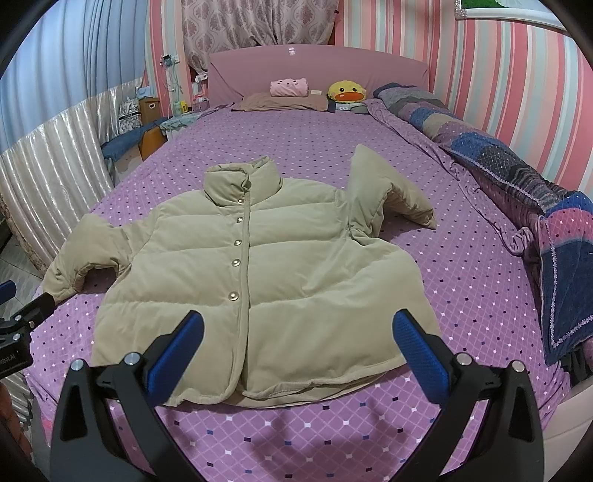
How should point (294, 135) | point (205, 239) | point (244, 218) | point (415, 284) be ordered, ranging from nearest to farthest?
point (415, 284), point (205, 239), point (244, 218), point (294, 135)

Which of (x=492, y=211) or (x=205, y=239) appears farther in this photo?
(x=492, y=211)

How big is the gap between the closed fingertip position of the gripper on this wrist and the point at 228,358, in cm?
17.4

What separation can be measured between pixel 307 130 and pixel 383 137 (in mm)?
392

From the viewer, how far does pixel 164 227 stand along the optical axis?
46.4 centimetres

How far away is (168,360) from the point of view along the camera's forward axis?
0.075m

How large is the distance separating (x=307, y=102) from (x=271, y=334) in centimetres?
168.0

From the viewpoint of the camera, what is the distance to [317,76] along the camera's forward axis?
1.509 m

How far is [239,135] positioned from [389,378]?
1111 mm

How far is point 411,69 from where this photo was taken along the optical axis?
1386mm

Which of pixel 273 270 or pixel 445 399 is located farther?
pixel 273 270

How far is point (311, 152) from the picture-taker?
0.825 m

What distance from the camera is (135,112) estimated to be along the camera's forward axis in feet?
4.710

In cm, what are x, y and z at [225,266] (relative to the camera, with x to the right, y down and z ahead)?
(-12.1, 3.7, 37.3)

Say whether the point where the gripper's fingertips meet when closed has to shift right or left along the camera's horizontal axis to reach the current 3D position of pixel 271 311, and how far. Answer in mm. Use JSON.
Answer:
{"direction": "left", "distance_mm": 35}

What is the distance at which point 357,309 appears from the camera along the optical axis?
272 mm

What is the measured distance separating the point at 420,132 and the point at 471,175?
45.6cm

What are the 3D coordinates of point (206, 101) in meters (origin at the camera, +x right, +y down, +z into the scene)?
(-0.828, -1.306, 1.686)

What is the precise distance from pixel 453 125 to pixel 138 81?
2.728 m

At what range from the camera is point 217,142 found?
37.60 inches

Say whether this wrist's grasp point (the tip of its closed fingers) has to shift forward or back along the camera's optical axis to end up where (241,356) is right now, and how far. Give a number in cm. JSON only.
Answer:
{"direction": "forward", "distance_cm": 12.3}

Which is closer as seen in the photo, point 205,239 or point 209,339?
point 209,339

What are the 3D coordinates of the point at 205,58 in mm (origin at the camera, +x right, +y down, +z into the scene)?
(-828, -1690, 1441)

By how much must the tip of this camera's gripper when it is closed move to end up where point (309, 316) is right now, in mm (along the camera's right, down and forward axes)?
(15, 56, 156)

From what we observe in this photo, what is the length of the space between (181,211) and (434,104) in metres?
1.663

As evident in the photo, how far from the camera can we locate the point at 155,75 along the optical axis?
1.520m

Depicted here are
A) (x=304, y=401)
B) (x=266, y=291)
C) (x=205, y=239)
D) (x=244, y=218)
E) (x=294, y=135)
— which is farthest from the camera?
(x=294, y=135)
